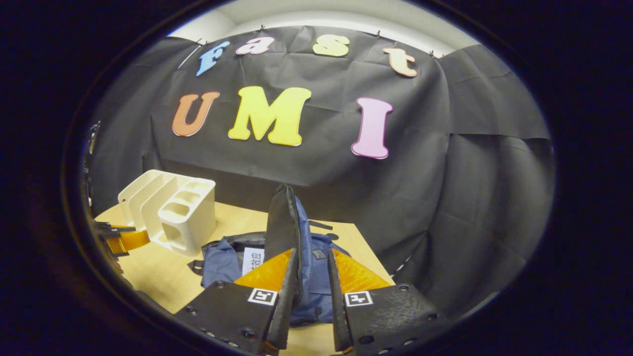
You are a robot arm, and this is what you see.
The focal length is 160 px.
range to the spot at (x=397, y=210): 27.4 in
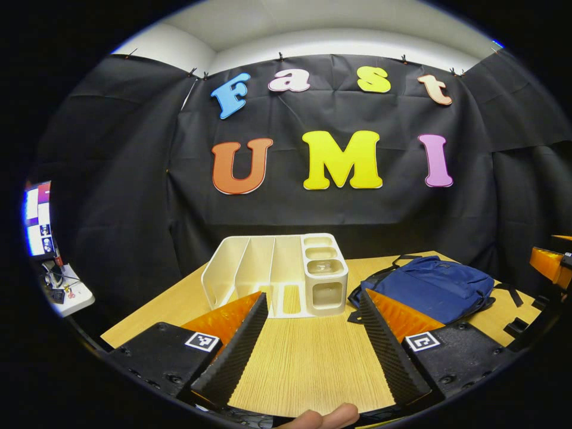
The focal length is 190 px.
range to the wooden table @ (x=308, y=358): 9.4 in
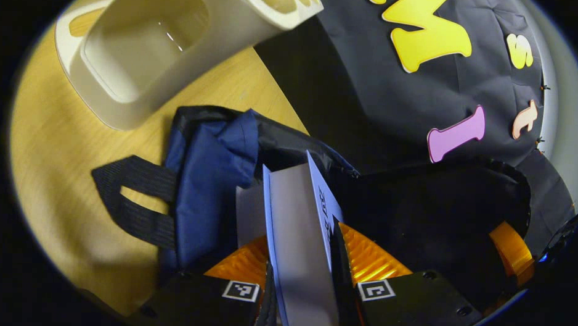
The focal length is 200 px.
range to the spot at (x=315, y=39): 14.4 in
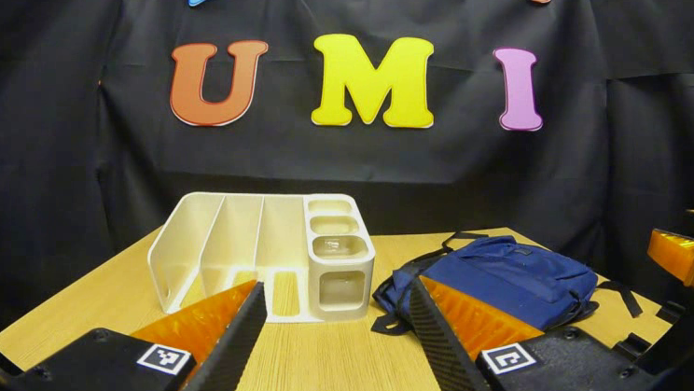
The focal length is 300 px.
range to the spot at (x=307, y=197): 22.0 in
